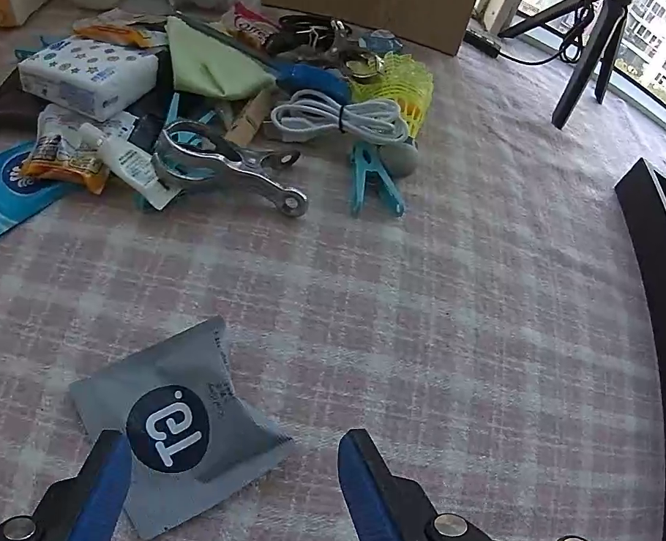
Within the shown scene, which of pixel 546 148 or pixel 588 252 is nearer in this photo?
pixel 588 252

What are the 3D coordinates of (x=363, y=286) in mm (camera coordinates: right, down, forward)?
(16, 8, 233)

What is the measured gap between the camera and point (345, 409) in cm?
19.7

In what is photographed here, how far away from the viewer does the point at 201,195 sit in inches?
9.24

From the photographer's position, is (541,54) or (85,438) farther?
(541,54)

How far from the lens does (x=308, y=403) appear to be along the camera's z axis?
0.194m

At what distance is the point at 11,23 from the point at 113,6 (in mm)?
94

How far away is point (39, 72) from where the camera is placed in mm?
205

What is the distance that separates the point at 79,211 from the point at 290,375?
5.57 inches

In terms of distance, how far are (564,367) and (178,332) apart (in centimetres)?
22.3

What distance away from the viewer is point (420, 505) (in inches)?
3.26

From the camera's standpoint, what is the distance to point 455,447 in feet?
0.664

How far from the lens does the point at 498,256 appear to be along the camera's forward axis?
273mm

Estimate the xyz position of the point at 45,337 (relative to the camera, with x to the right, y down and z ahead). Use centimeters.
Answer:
(-13.0, 2.9, 17.4)

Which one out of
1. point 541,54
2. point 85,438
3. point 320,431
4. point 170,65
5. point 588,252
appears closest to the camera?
point 85,438

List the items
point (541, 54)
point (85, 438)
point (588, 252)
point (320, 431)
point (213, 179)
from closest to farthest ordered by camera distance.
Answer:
point (85, 438) < point (320, 431) < point (213, 179) < point (588, 252) < point (541, 54)

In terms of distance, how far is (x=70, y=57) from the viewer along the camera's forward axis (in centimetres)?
21.2

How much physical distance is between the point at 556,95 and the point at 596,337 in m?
0.300

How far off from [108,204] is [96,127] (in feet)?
0.160

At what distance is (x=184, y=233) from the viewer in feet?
0.723

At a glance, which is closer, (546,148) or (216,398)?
(216,398)

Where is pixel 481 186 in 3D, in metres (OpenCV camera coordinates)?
(0.106, -0.060, 0.303)

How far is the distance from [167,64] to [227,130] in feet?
0.199
